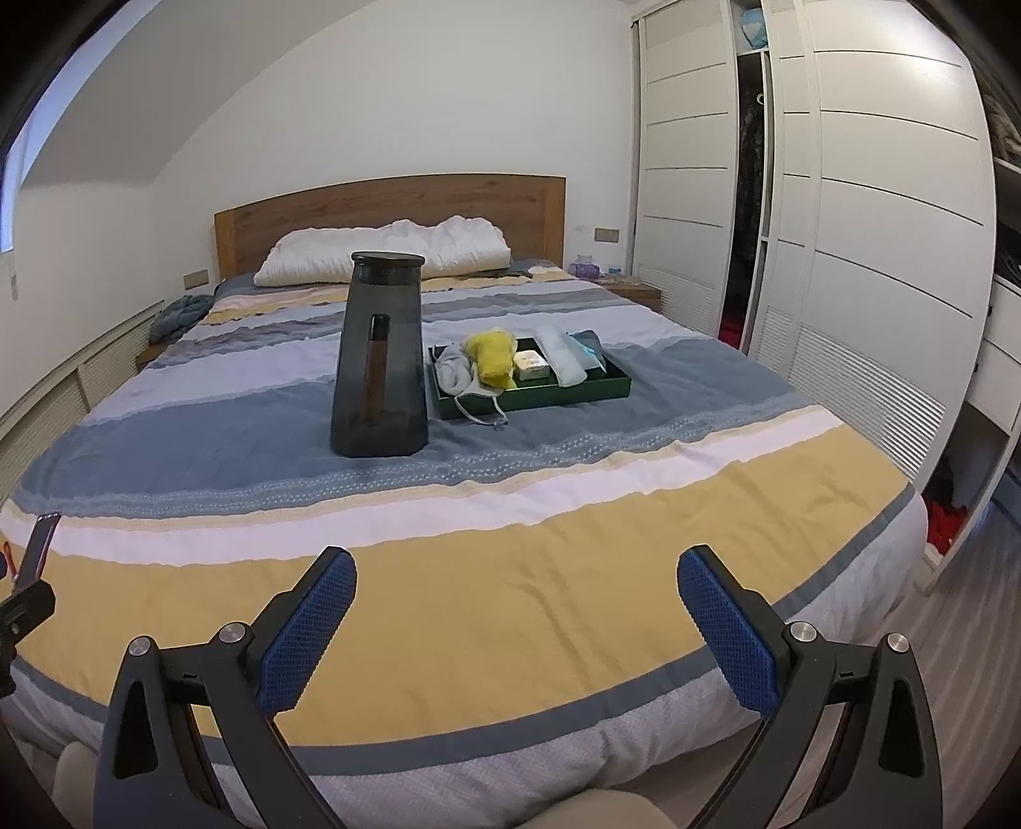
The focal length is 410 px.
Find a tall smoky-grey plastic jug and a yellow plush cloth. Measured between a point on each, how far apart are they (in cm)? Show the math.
Tall smoky-grey plastic jug: pixel (381, 357), depth ~ 47.9 cm
Yellow plush cloth: pixel (490, 356), depth ~ 64.6 cm
Gap in the image plane ~ 13.0 cm
Depth gap = 64.6 - 47.9 = 16.7 cm
Straight-line distance = sqrt(gap in the image plane**2 + depth gap**2) = sqrt(13.0**2 + 16.7**2) = 21.2 cm
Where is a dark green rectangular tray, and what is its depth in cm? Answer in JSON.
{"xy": [600, 392], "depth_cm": 65.5}
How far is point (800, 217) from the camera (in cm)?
110.6
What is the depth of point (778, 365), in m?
1.433
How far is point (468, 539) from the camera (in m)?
0.389
